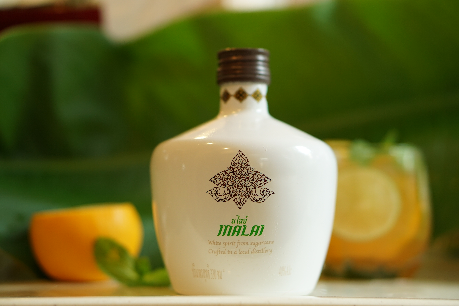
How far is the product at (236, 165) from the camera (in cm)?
50.3
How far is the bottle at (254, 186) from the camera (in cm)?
50.3
